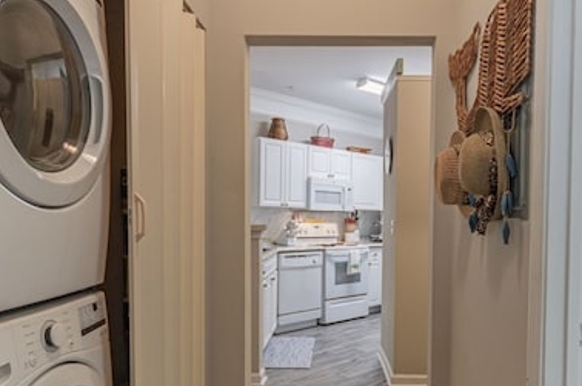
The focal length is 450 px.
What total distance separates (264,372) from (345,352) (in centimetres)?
91

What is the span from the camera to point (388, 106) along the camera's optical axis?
3571 mm

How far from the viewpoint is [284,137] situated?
17.2ft

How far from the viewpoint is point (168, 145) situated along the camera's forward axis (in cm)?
163

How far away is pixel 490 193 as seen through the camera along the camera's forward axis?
132 centimetres

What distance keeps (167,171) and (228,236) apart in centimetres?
58

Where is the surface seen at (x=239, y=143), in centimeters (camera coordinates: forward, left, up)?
(213, 23, 22)

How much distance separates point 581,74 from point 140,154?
1245mm

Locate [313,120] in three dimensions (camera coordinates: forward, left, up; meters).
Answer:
(5.92, -0.31, 0.91)

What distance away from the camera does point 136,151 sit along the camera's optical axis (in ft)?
4.78

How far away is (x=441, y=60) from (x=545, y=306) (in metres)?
1.35

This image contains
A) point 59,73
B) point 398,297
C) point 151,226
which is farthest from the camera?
point 398,297

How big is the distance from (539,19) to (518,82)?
170mm

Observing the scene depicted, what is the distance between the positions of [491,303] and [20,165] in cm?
136

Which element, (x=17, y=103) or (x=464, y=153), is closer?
(x=17, y=103)

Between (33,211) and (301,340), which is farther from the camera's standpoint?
(301,340)

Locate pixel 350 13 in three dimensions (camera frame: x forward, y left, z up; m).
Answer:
(2.12, -0.28, 0.81)

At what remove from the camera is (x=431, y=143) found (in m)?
2.11

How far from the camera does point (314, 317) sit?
4927 millimetres

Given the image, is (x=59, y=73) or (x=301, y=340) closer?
(x=59, y=73)

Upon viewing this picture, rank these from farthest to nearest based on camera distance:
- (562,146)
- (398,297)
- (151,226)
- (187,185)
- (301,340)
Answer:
1. (301,340)
2. (398,297)
3. (187,185)
4. (151,226)
5. (562,146)

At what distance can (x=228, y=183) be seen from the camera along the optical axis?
6.94 feet

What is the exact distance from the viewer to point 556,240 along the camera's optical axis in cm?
102
